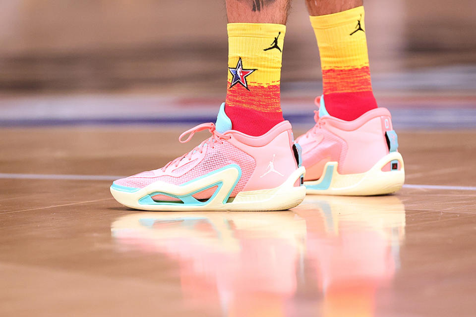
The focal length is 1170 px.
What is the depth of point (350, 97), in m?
2.155
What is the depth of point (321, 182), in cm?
213.7
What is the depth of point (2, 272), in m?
1.480
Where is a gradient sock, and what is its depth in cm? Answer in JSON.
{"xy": [254, 77], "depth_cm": 193.5}
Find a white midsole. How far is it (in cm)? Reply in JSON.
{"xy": [216, 202], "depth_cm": 191.6}
